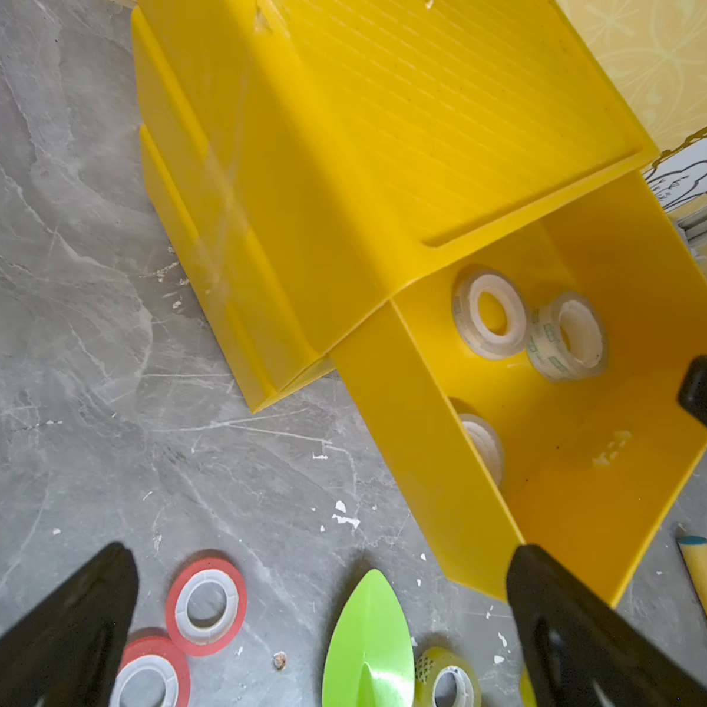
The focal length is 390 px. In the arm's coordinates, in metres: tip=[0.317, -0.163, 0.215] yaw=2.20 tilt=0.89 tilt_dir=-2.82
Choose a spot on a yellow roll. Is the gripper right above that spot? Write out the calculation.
Yellow roll: pixel (437, 664)
Going straight down, the gripper lands at: (213, 524)
Offset right in the picture ≈ 0.165 m
Offset up in the picture ≈ -0.091 m
Picture right, in the arm's axes = (cos(yaw), sin(yaw)) = (cos(2.20), sin(2.20)) = (-0.589, 0.808)
Picture up, in the arm's axes = (-sin(yaw), cos(yaw)) = (-0.808, -0.589)
Move = offset right * picture right + offset up * picture up = 0.165 * (-0.589, 0.808) + (-0.091) * (-0.808, -0.589) = (-0.024, 0.187) m
Target = tip + move = (0.317, -0.163) + (-0.024, 0.187) = (0.293, 0.024) m
Distance to move = sqrt((-0.024)^2 + 0.187^2) = 0.189 m
Lined up (within 0.02 m)? 0.189 >= 0.02, so no
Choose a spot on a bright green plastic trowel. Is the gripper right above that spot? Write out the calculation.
Bright green plastic trowel: pixel (370, 668)
Going straight down, the gripper lands at: (213, 524)
Offset right in the picture ≈ 0.118 m
Offset up in the picture ≈ -0.092 m
Picture right, in the arm's axes = (cos(yaw), sin(yaw)) = (cos(2.20), sin(2.20)) = (-0.589, 0.808)
Picture up, in the arm's axes = (-sin(yaw), cos(yaw)) = (-0.808, -0.589)
Move = offset right * picture right + offset up * picture up = 0.118 * (-0.589, 0.808) + (-0.092) * (-0.808, -0.589) = (0.005, 0.150) m
Target = tip + move = (0.317, -0.163) + (0.005, 0.150) = (0.322, -0.013) m
Distance to move = sqrt(0.005^2 + 0.150^2) = 0.150 m
Lined up (within 0.02 m)? 0.150 >= 0.02, so no
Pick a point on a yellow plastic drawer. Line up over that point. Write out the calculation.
Yellow plastic drawer: pixel (602, 443)
Going straight down, the gripper lands at: (213, 524)
Offset right in the picture ≈ 0.167 m
Offset up in the picture ≈ 0.039 m
Picture right, in the arm's axes = (cos(yaw), sin(yaw)) = (cos(2.20), sin(2.20)) = (-0.589, 0.808)
Picture up, in the arm's axes = (-sin(yaw), cos(yaw)) = (-0.808, -0.589)
Move = offset right * picture right + offset up * picture up = 0.167 * (-0.589, 0.808) + 0.039 * (-0.808, -0.589) = (-0.130, 0.112) m
Target = tip + move = (0.317, -0.163) + (-0.130, 0.112) = (0.187, -0.051) m
Distance to move = sqrt((-0.130)^2 + 0.112^2) = 0.172 m
Already lined up (within 0.02 m)? 0.172 >= 0.02, so no
